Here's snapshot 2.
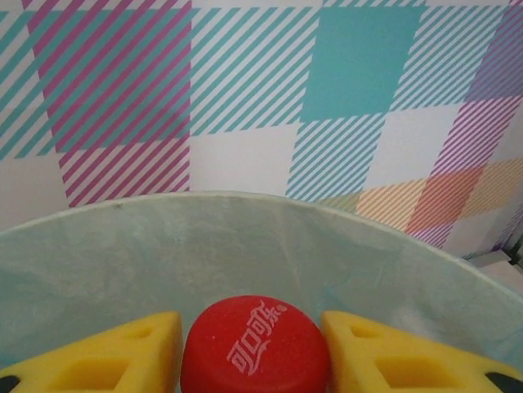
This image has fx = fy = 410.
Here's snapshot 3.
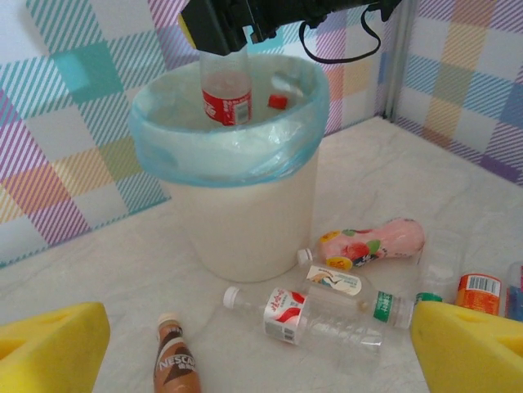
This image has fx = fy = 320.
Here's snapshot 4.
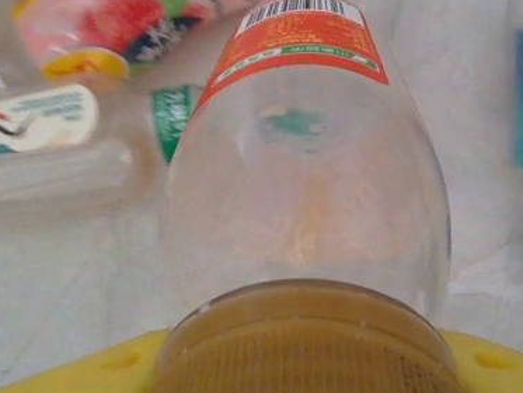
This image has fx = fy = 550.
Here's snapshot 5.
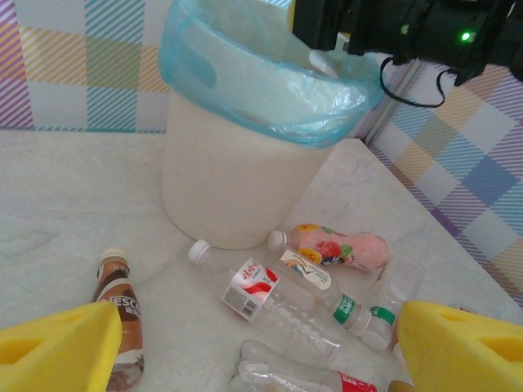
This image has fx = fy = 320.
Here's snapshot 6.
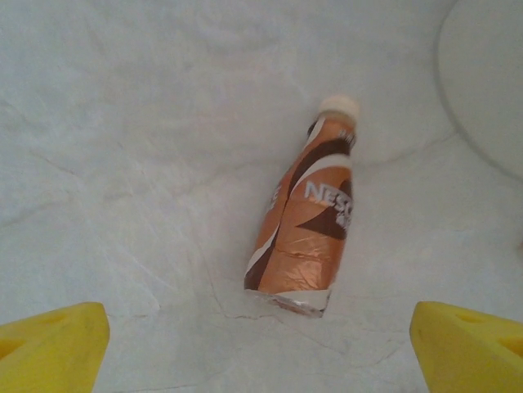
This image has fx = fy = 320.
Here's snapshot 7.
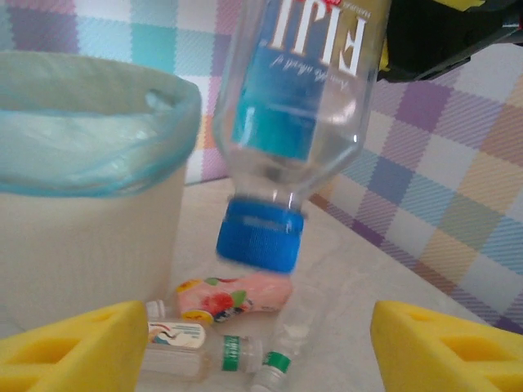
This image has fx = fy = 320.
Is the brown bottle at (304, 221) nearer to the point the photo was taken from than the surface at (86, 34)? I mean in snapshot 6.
yes
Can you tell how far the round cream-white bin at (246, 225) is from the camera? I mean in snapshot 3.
I'd estimate 43.4 cm.
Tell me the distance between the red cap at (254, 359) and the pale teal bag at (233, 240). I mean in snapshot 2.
I get 10.0 cm.
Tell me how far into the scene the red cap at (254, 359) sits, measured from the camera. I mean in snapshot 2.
7.6 cm from the camera.
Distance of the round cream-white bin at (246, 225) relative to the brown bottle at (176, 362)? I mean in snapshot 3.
Approximately 19.3 cm.
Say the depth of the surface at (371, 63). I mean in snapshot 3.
Roughly 85.0 cm.
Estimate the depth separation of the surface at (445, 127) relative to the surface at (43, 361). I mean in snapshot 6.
22.1 cm.
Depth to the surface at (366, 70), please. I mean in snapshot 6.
About 29.0 cm.
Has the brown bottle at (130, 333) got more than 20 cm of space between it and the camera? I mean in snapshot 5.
yes
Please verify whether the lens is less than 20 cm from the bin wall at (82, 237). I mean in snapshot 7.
no
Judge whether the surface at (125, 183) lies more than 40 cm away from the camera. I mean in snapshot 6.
no
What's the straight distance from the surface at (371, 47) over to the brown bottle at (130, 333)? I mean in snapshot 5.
Estimated: 38.8 cm.
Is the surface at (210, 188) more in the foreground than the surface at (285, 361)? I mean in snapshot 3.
yes
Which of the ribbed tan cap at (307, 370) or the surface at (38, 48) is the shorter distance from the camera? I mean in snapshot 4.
The ribbed tan cap at (307, 370) is the nearer one.
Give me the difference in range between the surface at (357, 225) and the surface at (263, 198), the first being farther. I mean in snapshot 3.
21.4 cm behind.
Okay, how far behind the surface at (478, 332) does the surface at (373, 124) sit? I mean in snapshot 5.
Something like 89.8 cm.
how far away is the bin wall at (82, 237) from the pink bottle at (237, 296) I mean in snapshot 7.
approx 21.5 cm
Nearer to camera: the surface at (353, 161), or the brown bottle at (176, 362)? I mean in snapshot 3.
Pretty sure it's the brown bottle at (176, 362).
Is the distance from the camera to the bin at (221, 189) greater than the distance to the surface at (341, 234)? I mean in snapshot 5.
no
